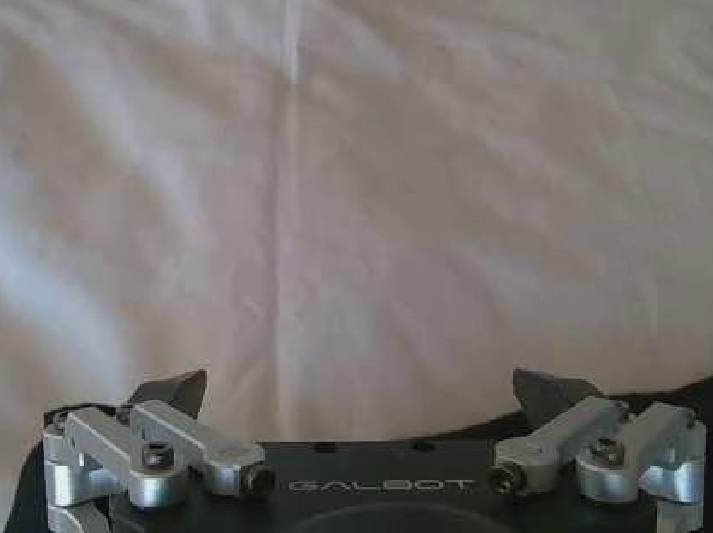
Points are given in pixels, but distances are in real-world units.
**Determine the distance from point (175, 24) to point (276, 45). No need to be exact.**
3 in

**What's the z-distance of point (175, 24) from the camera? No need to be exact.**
18 in

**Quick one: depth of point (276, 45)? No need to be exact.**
18 in

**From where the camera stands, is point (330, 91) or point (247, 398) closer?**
point (247, 398)

